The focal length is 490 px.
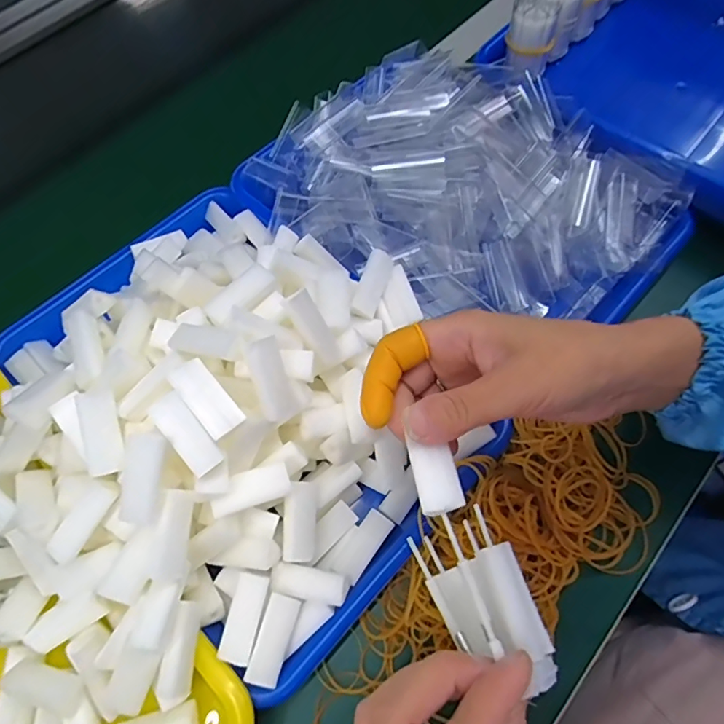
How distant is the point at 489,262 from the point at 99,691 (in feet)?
1.209

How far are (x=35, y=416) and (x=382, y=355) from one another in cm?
19.2

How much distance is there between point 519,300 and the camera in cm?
38.2

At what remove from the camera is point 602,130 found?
41.6 cm

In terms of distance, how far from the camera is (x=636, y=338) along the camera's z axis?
232mm

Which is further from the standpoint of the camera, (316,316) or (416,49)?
(416,49)

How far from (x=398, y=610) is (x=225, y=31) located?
2340 mm

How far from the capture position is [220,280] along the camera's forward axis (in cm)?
34.2

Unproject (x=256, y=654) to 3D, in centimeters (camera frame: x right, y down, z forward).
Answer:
(-5.9, 16.2, 27.4)

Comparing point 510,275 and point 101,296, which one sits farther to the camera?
point 510,275

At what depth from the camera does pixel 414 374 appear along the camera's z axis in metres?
0.262

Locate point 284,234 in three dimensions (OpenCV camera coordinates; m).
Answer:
(-0.058, -0.095, 0.369)

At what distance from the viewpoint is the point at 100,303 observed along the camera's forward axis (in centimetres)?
32.1

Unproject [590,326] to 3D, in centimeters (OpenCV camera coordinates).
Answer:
(10.9, -1.7, 23.7)

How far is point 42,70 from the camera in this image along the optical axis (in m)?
1.477

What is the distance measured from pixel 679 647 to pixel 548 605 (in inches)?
3.16

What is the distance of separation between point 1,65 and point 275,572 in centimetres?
166.9

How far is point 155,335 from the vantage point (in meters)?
0.314

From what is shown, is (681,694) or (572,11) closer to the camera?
(681,694)

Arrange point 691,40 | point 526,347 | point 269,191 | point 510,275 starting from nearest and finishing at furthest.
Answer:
point 526,347 < point 510,275 < point 269,191 < point 691,40

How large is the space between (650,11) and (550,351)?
531mm

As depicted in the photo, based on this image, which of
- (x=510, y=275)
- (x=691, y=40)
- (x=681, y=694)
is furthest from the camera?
(x=691, y=40)

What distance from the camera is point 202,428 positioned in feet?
0.852
